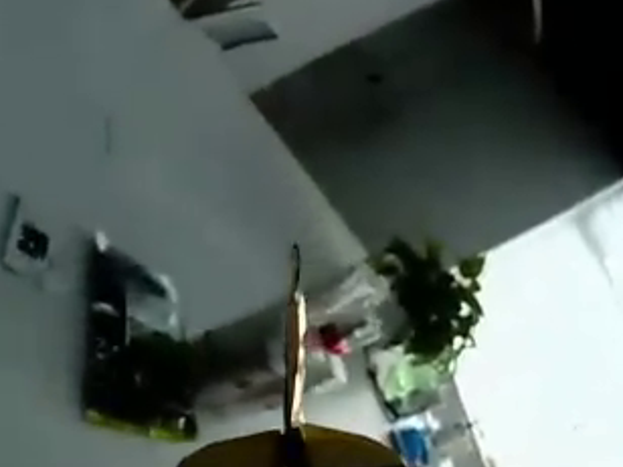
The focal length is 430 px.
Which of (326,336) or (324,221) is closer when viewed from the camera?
(326,336)

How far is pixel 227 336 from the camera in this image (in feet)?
1.125

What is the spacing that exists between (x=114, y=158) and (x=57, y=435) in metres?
0.279

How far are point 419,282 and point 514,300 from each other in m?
1.641

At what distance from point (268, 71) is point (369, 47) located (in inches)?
43.60

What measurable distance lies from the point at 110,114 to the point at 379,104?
3.106m

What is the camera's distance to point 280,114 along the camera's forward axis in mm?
3536

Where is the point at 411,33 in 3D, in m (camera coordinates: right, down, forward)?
(0.910, -1.783, 3.476)

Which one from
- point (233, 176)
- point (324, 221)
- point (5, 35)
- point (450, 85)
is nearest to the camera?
point (5, 35)

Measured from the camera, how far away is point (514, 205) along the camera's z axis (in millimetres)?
2591

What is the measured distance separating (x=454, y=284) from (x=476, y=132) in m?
2.167

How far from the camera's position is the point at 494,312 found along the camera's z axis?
241.2cm

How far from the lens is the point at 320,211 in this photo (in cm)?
133.2

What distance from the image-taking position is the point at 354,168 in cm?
313.5

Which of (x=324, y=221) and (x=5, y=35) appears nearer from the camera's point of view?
(x=5, y=35)

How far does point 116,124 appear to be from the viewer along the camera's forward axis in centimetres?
42.3

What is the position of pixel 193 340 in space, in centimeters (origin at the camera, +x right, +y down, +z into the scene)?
(-10.2, 9.4, 35.6)

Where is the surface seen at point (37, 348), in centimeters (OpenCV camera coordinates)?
(-16.8, 7.1, 21.8)

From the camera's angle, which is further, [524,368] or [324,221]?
[524,368]

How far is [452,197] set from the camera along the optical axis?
9.115 ft

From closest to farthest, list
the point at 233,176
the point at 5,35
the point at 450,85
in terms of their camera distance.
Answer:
the point at 5,35 < the point at 233,176 < the point at 450,85

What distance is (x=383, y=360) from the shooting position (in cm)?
104.2

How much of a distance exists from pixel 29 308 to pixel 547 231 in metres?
2.827
